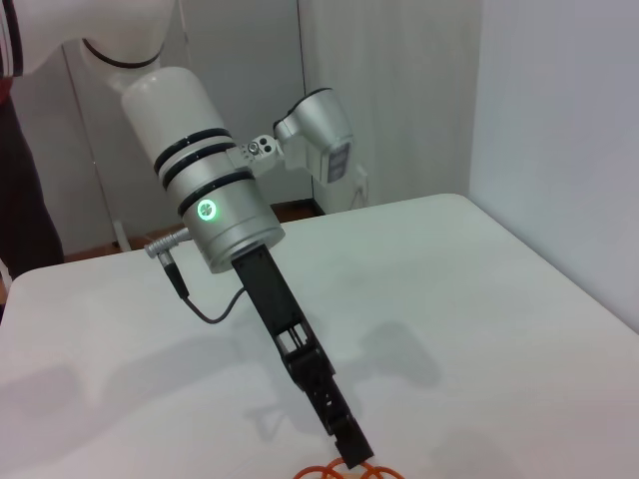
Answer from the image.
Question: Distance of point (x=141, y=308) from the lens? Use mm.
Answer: Approx. 647 mm.

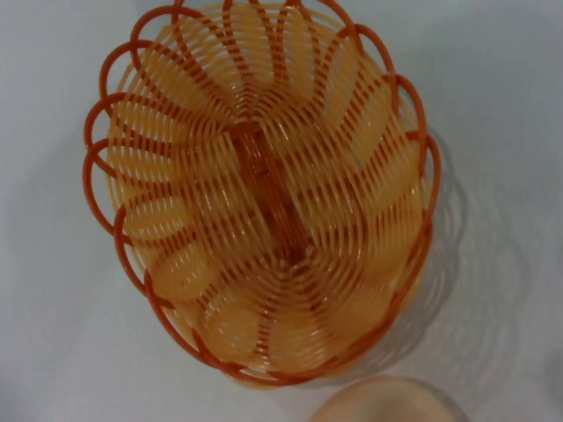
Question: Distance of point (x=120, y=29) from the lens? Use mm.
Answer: Approx. 326 mm.

